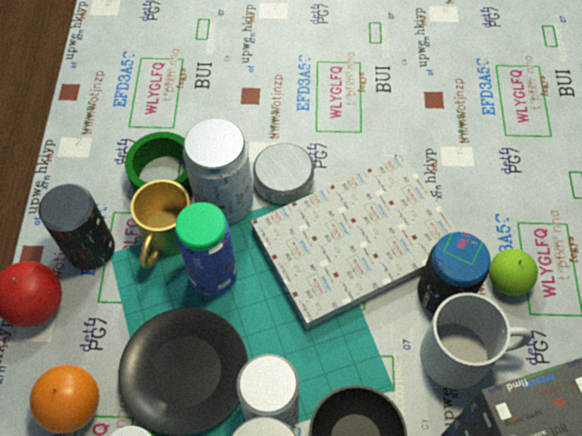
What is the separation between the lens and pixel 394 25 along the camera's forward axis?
1.132m

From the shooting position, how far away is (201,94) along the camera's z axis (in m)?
1.068

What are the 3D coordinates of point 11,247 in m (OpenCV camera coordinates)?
(-0.739, 0.078, 1.843)

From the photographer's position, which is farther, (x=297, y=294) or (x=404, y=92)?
(x=404, y=92)

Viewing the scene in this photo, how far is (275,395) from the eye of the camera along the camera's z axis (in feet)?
2.379

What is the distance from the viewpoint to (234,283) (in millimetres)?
918

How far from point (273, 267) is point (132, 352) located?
0.690 ft

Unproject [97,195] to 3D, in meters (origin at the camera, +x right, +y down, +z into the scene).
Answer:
(-0.273, -0.031, 0.984)

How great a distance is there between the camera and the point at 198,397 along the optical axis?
0.843 metres

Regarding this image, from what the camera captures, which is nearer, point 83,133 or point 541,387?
point 541,387

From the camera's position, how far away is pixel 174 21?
114.0 centimetres

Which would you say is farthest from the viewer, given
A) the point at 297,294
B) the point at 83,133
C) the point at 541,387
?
the point at 83,133

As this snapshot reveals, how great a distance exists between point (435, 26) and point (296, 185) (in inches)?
15.51

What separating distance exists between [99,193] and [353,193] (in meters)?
0.357

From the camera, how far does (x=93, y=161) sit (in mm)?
1011

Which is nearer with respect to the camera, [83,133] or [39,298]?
[39,298]

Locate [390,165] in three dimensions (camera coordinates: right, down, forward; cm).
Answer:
(13.9, -7.3, 97.3)

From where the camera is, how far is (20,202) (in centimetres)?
190.9

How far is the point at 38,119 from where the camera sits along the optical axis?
80.39 inches

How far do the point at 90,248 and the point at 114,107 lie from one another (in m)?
0.274

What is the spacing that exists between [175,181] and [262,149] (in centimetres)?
14.9

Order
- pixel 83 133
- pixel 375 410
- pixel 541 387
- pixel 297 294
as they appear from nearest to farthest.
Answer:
pixel 541 387
pixel 375 410
pixel 297 294
pixel 83 133

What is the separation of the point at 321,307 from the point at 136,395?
0.812 feet
